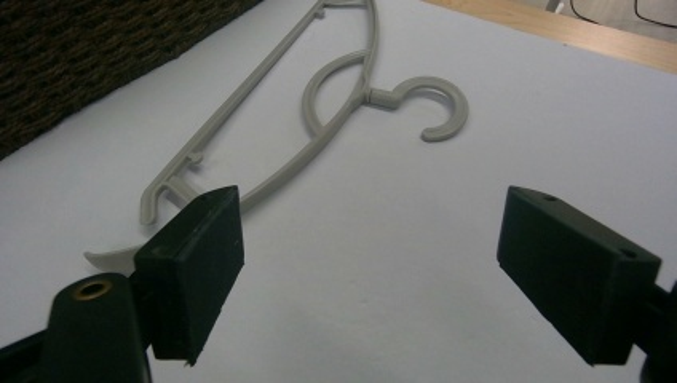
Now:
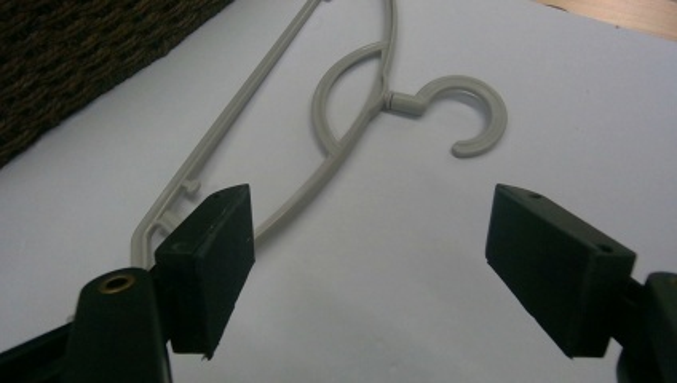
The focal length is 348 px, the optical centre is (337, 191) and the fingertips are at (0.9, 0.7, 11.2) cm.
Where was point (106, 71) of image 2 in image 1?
[125, 66]
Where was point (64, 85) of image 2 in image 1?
[89, 75]
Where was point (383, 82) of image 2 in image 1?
[364, 81]
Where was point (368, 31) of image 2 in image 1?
[353, 41]
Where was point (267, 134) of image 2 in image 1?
[263, 121]
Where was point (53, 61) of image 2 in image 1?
[82, 54]
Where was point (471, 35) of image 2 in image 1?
[441, 46]
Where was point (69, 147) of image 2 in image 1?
[88, 128]
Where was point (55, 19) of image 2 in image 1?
[87, 19]
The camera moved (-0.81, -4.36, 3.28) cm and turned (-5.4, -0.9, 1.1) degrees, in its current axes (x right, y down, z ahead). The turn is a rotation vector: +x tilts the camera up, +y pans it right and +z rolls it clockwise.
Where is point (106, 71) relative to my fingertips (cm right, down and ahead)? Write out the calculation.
Match in image 1: (125, 66)
Lens distortion: small
Without the rotation = (125, 66) rotated by (5.4, 0.9, -1.1) degrees = (122, 33)
Parallax in y = 33 - 71 = -38 px
Pixels from centre = 33 - 191 = -158 px
Depth = (focal length × move down - pixels from centre × move ahead) / parallax = (348 × (-4.36) - (-158) × 3.28) / (-38) = (-1517.28 - (-518.24)) / (-38) = -999.04 / (-38) = 26.3 cm
Right of the camera ≈ -17.7 cm
Down from the camera ≈ -9.2 cm
From the fingertips = (right, down, depth) - fingertips = (-17.7, -9.2, 26.3) - (0.9, 0.7, 11.2) = (-18.6, -9.9, 15.1) cm
Between the fingers? no
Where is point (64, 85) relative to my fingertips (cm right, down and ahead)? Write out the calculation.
Match in image 1: (89, 75)
Lens distortion: small
Without the rotation = (89, 75) rotated by (5.4, 0.9, -1.1) degrees = (86, 44)
Parallax in y = 44 - 85 = -41 px
Pixels from centre = 44 - 191 = -147 px
Depth = (focal length × move down - pixels from centre × move ahead) / parallax = (348 × (-4.36) - (-147) × 3.28) / (-41) = (-1517.28 - (-482.16)) / (-41) = -1035.12 / (-41) = 25.2 cm
Right of the camera ≈ -20.0 cm
Down from the camera ≈ -7.7 cm
From the fingertips = (right, down, depth) - fingertips = (-20.0, -7.7, 25.2) - (0.9, 0.7, 11.2) = (-20.9, -8.4, 14.0) cm
Between the fingers? no
